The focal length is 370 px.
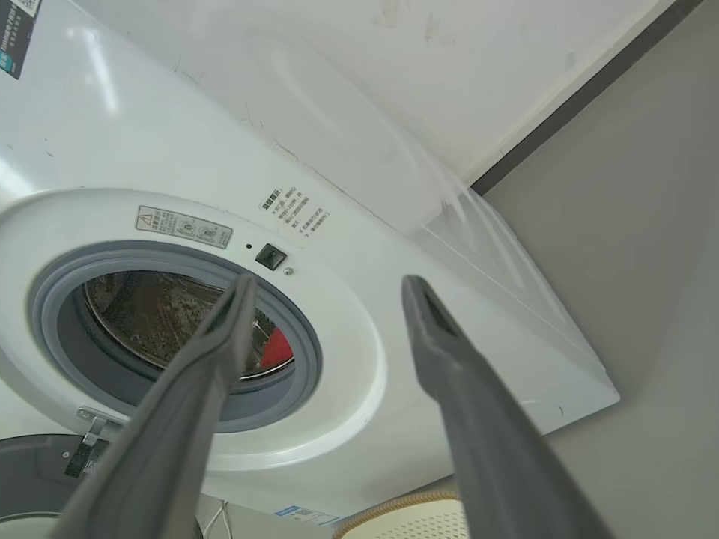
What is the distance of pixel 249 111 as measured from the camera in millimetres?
257

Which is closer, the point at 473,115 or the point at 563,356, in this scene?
the point at 563,356

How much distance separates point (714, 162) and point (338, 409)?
0.655m

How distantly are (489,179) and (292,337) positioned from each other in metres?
0.731

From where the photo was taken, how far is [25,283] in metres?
0.347

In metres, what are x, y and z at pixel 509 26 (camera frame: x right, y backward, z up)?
(0.294, -0.735, 0.478)

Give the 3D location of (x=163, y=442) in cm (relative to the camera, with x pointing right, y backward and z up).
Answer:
(-3.3, -6.0, -3.0)

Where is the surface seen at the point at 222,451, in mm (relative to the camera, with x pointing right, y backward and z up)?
(-220, -572, -293)

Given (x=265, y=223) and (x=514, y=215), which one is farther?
(x=514, y=215)

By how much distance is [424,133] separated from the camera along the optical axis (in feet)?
2.857

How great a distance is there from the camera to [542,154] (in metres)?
0.870

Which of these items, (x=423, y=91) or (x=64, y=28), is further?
(x=423, y=91)

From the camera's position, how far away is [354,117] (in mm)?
509

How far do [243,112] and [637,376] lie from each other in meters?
0.573

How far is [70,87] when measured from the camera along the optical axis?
0.222m

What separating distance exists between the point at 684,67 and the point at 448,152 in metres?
0.442

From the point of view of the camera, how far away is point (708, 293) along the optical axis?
1.619 feet

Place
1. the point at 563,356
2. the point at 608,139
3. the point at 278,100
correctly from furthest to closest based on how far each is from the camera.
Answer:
1. the point at 608,139
2. the point at 563,356
3. the point at 278,100

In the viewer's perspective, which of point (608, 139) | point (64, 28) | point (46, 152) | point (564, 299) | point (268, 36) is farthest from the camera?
point (608, 139)

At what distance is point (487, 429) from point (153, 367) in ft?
2.050

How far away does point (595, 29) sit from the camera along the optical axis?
740 mm

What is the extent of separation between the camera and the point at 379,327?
373mm

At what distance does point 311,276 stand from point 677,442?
462 mm
